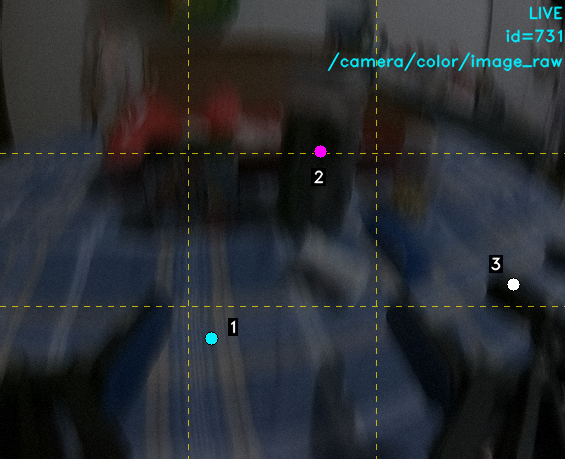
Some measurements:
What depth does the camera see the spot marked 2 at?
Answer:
about 6.8 inches
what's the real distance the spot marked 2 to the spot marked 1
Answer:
about 5.1 inches
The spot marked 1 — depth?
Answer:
about 5.4 inches
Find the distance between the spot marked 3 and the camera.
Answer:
about 4.3 inches
